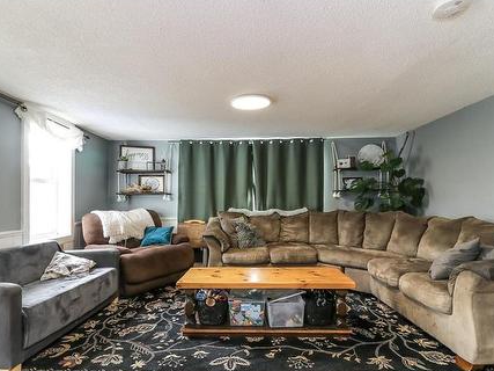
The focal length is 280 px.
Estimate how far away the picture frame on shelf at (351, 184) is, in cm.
470.3
